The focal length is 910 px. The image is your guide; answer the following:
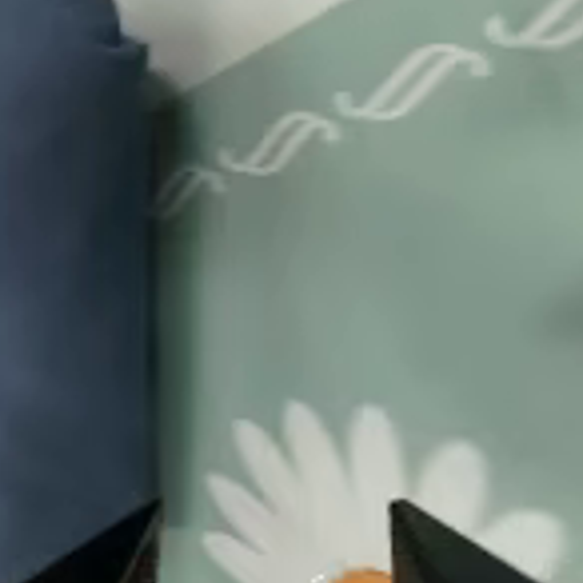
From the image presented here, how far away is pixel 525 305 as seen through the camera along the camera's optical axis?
6.79 inches

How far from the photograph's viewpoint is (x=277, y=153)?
0.203 metres

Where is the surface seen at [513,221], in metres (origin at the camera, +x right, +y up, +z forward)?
(0.040, 0.013, 0.170)

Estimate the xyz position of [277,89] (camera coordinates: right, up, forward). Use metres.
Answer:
(-0.003, 0.043, 0.198)

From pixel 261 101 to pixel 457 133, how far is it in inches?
1.93

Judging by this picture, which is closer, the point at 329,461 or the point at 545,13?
the point at 545,13

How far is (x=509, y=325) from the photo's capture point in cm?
17.6

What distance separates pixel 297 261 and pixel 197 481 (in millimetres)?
83

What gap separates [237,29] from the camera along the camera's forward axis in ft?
0.657

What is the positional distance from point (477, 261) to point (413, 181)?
0.066ft

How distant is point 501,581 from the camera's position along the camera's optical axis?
0.487ft

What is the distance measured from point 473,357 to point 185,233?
8.4 centimetres

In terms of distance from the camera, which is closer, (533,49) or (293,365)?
(533,49)

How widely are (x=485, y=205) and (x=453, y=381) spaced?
3.8 centimetres

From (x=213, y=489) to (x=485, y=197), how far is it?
123 mm

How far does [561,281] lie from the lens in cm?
16.7

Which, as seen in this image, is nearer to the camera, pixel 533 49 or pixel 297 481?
pixel 533 49

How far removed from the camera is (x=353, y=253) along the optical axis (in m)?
0.196

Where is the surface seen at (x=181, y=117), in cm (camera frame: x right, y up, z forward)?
(-2.6, 4.1, 22.0)

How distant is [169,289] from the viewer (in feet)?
0.792

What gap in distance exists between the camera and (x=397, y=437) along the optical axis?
20.2 cm
